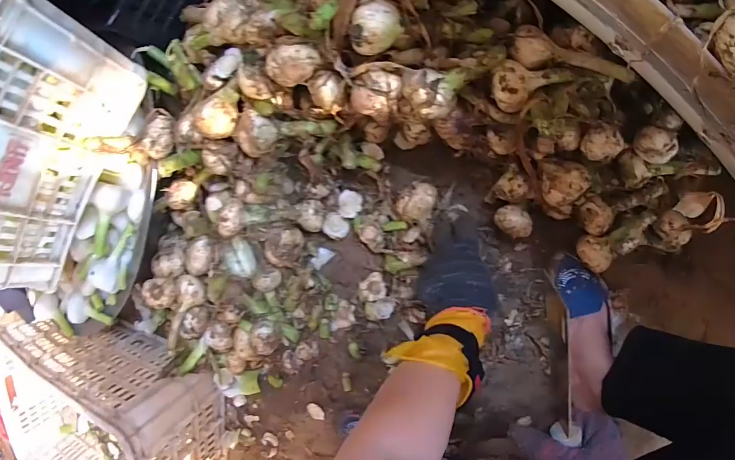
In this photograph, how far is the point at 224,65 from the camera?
1.576 ft

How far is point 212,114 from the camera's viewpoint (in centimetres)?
46.6

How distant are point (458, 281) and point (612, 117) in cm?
29.0

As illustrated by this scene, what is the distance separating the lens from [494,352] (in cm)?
58.6

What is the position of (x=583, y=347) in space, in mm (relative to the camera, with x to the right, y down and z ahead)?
(284, 153, 476)

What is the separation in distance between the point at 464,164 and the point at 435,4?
24.1 cm

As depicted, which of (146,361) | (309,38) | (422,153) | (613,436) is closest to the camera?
(613,436)

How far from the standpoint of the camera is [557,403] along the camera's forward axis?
1.855 ft

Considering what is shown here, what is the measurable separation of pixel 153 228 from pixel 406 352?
0.544 m

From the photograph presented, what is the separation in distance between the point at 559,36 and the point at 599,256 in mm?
290

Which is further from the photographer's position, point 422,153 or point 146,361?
point 146,361

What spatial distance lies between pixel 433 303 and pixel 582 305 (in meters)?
0.217

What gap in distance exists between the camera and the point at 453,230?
53.1 centimetres

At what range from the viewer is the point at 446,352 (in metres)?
0.399

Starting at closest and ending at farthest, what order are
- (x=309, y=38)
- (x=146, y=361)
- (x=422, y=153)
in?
(x=309, y=38) → (x=422, y=153) → (x=146, y=361)

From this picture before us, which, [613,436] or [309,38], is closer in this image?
[613,436]

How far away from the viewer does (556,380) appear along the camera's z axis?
0.561 metres

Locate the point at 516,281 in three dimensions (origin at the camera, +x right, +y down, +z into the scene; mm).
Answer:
(217, 73, 572)

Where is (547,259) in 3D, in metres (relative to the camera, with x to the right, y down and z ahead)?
(0.263, 0.040, 0.562)

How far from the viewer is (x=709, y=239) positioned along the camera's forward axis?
457 millimetres

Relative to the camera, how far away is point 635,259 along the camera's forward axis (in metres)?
0.517

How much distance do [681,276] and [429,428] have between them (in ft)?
1.537
